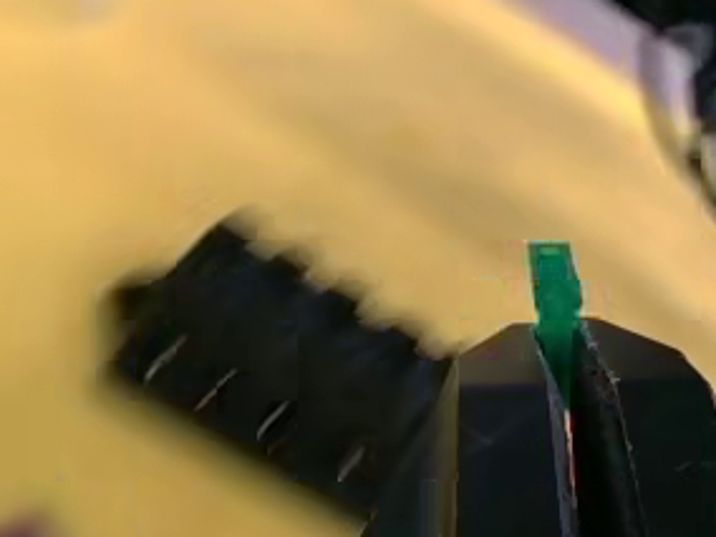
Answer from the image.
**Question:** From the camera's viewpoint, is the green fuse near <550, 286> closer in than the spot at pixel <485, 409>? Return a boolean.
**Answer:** false

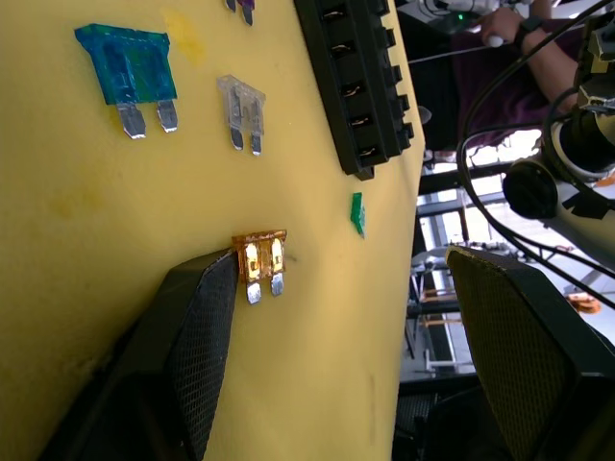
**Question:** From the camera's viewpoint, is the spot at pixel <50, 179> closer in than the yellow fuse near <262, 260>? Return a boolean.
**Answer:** true

